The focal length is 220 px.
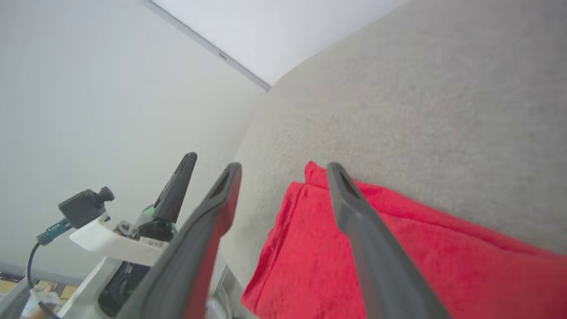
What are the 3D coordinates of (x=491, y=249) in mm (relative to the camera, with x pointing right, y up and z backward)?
(125, -55, -123)

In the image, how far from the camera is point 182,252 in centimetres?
6.3

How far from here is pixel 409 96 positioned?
0.223m

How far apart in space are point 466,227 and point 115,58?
939mm

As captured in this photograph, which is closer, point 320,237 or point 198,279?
point 198,279

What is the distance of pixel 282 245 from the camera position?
0.231m

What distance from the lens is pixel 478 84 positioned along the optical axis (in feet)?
0.564

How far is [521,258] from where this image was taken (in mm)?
112

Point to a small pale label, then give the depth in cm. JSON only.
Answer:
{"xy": [153, 242], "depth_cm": 23.0}

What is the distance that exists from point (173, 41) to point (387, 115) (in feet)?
2.599

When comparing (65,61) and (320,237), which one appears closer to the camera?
(320,237)

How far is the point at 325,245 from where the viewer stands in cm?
19.9

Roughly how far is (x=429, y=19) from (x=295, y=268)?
325mm

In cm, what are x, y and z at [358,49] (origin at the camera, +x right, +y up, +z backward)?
(12.4, 17.7, -35.3)

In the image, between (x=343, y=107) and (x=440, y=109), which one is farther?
(x=343, y=107)

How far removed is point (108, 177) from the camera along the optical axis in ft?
2.451

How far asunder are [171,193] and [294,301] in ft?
0.576

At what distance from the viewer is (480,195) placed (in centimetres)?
14.1
